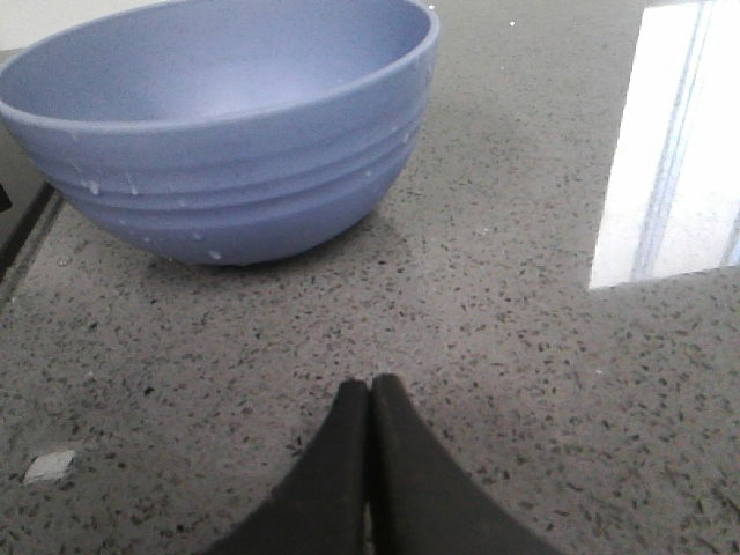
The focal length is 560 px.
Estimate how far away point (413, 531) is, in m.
0.07
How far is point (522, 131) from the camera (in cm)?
29.1
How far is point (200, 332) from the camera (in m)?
0.19
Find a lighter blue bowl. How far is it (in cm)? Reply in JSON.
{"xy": [222, 132], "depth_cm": 14.4}
